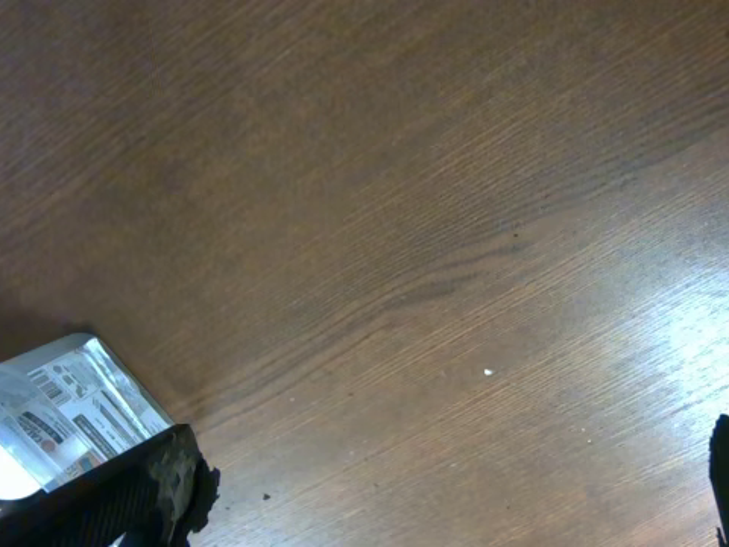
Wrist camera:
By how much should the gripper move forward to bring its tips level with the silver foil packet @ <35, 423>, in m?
0.127 m
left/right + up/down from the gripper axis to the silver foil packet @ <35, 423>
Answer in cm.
left: 21.1 cm and down: 10.8 cm
